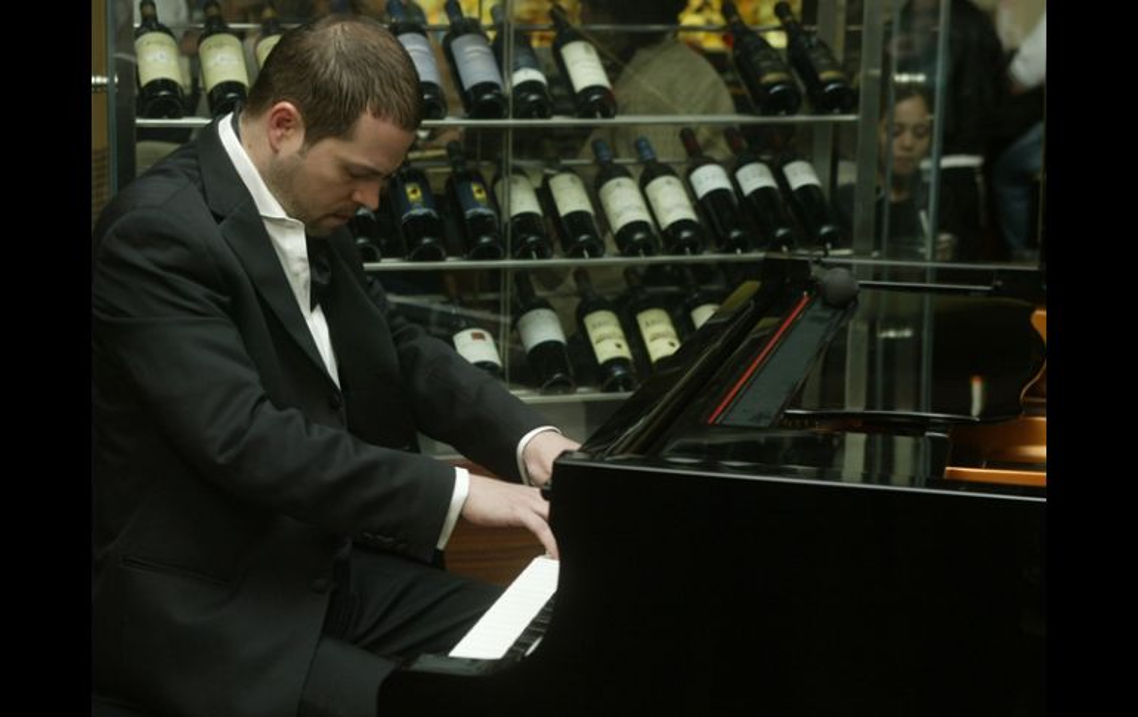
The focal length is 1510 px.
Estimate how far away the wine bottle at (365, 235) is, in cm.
360.7
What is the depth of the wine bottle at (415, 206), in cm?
367.0
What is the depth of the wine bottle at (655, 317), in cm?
395.9
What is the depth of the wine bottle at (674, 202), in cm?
385.7
